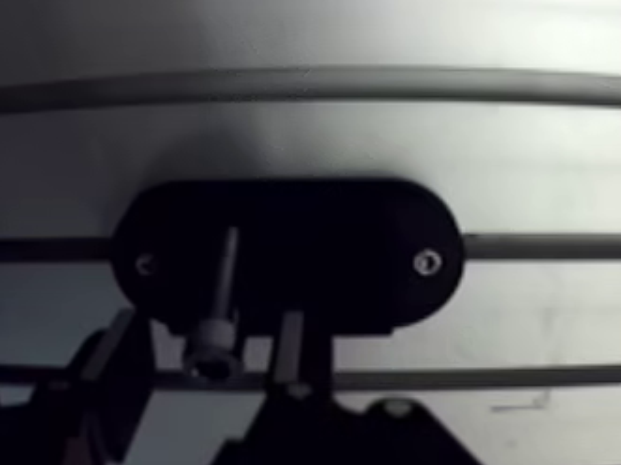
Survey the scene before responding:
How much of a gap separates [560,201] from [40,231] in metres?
0.161

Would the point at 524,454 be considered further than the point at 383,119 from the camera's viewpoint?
Yes

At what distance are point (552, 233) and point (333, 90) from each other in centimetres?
8.1

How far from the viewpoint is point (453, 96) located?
0.651ft

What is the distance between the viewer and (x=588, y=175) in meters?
0.203

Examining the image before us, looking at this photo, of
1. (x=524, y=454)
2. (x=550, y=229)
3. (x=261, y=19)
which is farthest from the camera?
(x=524, y=454)

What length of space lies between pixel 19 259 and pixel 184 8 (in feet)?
0.329

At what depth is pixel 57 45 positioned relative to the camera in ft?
0.633

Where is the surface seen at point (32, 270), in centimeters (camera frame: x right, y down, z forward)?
(-9.2, 1.2, 22.5)

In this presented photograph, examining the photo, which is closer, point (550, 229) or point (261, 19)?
point (261, 19)

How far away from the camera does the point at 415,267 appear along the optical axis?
20.5cm

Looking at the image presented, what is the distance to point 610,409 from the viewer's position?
0.785 feet

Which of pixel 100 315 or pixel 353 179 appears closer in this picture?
pixel 353 179

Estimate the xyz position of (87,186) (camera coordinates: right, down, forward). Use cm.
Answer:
(-6.8, -1.4, 21.1)

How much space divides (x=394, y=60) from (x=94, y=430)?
0.401 ft

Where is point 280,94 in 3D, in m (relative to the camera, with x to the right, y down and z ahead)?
(-0.009, -0.039, 0.201)

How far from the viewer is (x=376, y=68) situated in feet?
0.635

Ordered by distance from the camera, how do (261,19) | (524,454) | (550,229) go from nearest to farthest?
1. (261,19)
2. (550,229)
3. (524,454)

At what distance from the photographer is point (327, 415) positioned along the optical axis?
0.127 meters

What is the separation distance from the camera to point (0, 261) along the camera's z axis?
0.225m

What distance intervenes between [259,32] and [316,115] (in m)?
0.028

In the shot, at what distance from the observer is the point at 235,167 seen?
20.7 centimetres

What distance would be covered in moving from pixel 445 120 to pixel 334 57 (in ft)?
0.118
